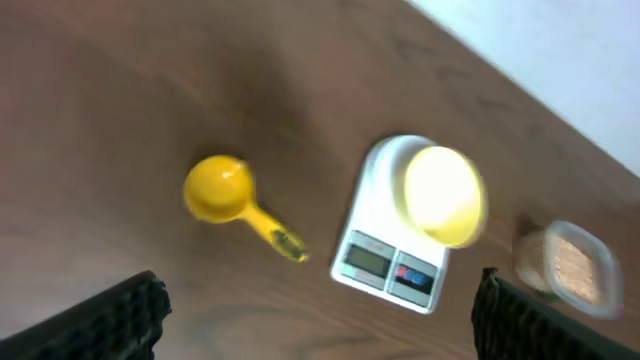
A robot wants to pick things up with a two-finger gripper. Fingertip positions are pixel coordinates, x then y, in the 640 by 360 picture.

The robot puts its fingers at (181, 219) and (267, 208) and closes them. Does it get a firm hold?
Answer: Yes

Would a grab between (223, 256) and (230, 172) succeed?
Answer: No

